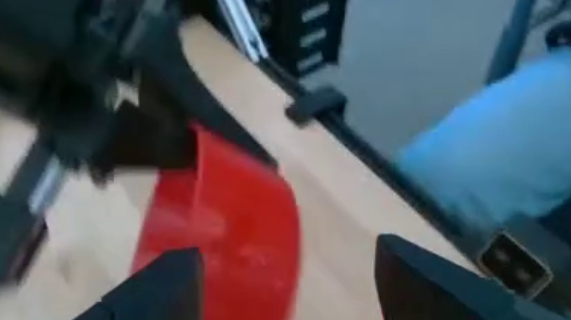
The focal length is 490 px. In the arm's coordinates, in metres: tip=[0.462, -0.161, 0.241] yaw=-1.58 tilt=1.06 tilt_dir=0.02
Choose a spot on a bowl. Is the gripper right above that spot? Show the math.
Bowl: pixel (228, 270)
Going straight down, the gripper lands: below the picture
Offset right in the picture ~ -0.017 m
Offset up in the picture ~ 0.023 m
Picture right, in the arm's axes = (cos(yaw), sin(yaw)) = (cos(-1.58), sin(-1.58)) = (-0.009, -1.000)
Picture up, in the arm's axes = (-sin(yaw), cos(yaw)) = (1.000, -0.009)
Move = offset right * picture right + offset up * picture up = -0.017 * (-0.009, -1.000) + 0.023 * (1.000, -0.009) = (0.023, 0.017) m
Target = tip + move = (0.462, -0.161) + (0.023, 0.017) = (0.485, -0.144) m
Length of the move = sqrt(0.023**2 + 0.017**2) = 0.029 m
Lined up (within 0.02 m)? 0.029 >= 0.02, so no
